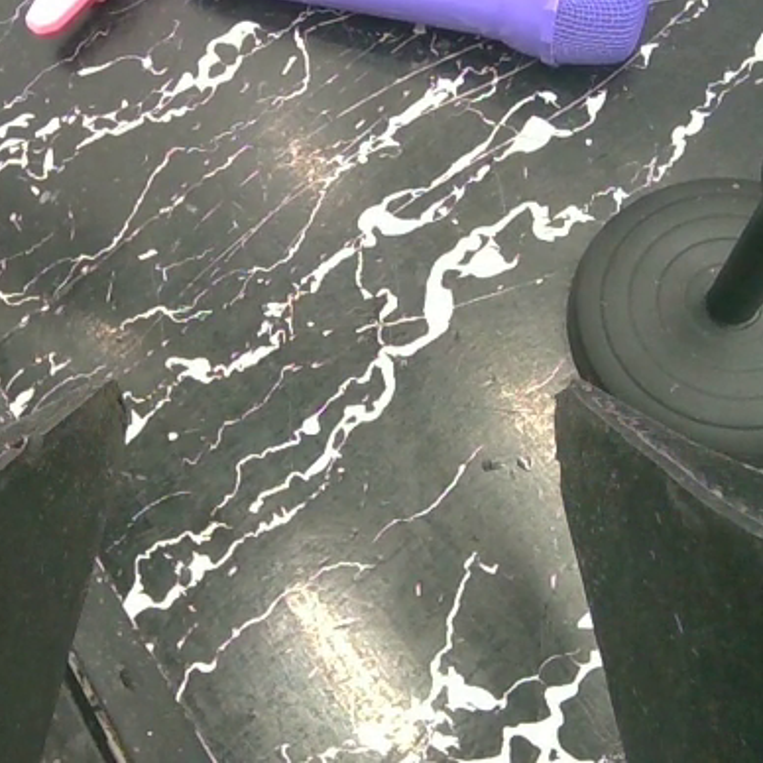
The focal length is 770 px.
Where does the plain purple microphone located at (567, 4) sit, left or right, with respect to the gripper? Reply in plain English.
right
Forward distance along the gripper's axis, fingertips to the plain purple microphone? No need to be exact. Reply in plain English.
Around 8 inches to go.
